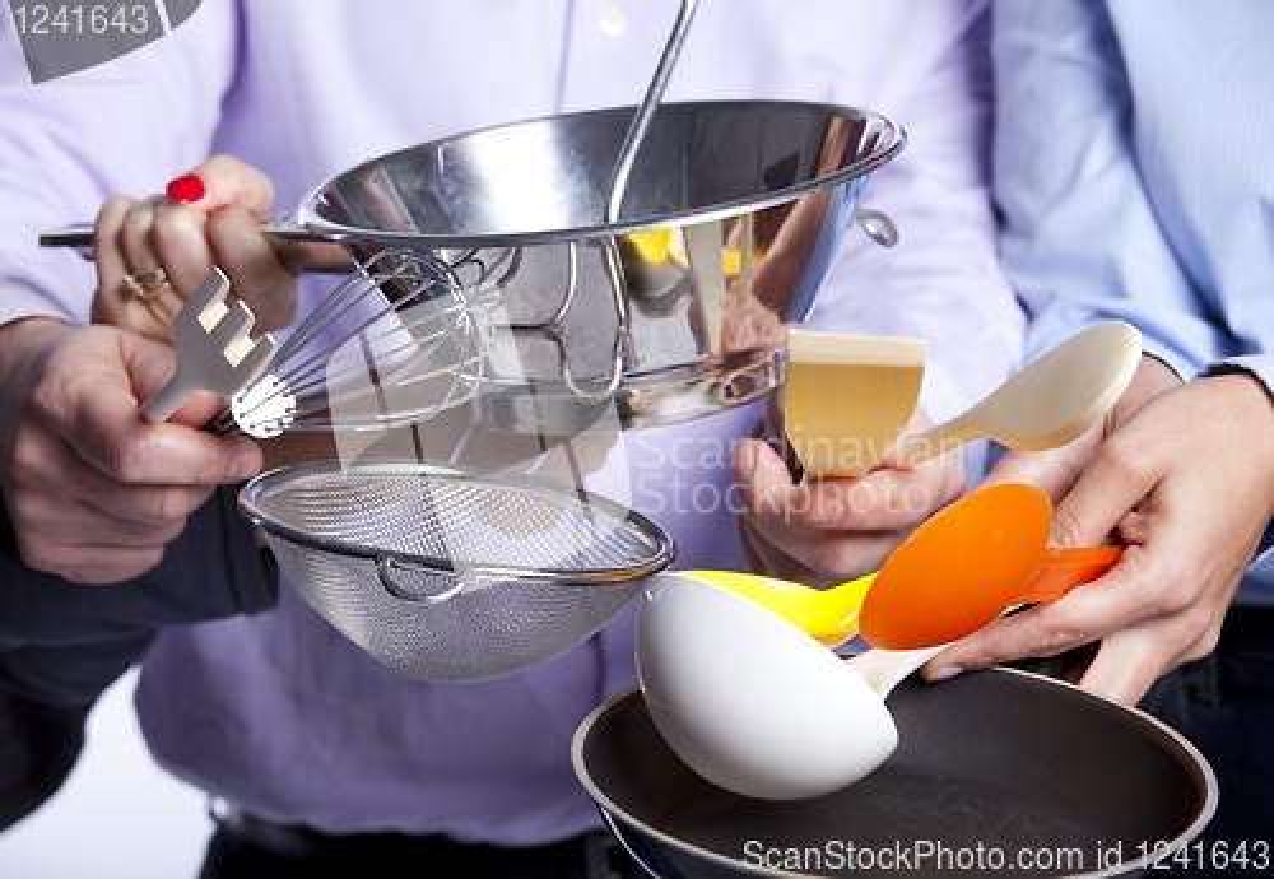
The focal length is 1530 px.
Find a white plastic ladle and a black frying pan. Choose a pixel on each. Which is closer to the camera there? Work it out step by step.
White plastic ladle: at (760, 694), depth ≈ 47.9 cm
Black frying pan: at (926, 793), depth ≈ 53.7 cm
Compare the depths: 47.9 < 53.7
Answer: white plastic ladle
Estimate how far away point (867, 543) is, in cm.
63.4
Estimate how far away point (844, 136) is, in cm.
59.7
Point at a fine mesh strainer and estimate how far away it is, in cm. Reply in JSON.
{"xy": [454, 559], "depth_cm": 56.3}
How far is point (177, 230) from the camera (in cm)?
64.0
